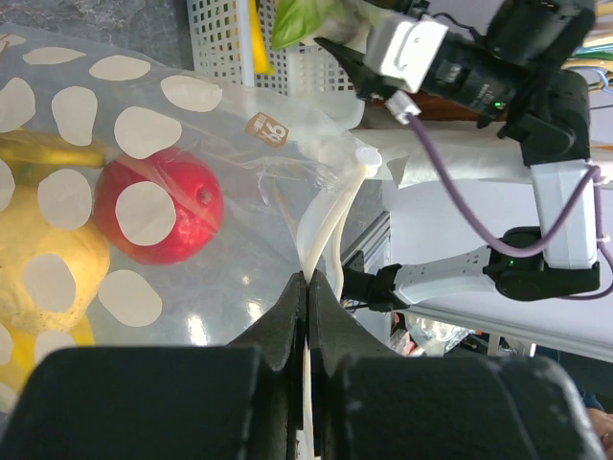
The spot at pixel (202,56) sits 375 mm from the camera.
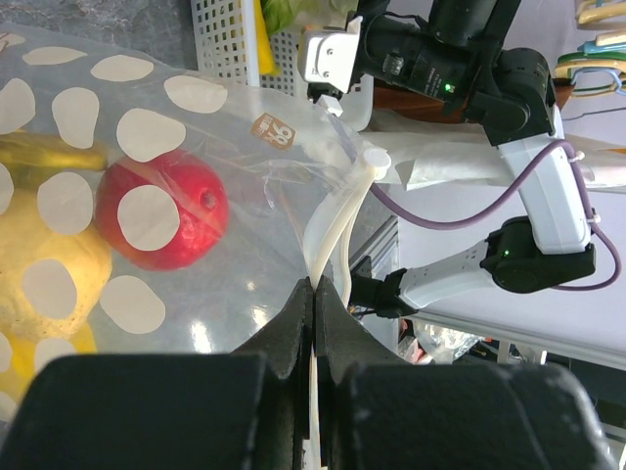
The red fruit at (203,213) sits 196 mm from the camera.
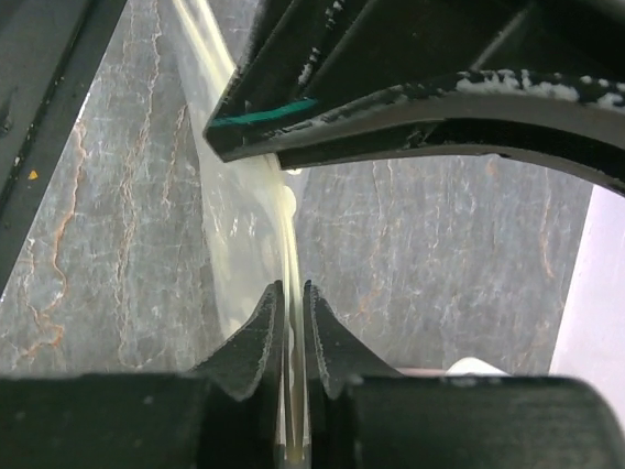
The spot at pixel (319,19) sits 108 mm from the camera.
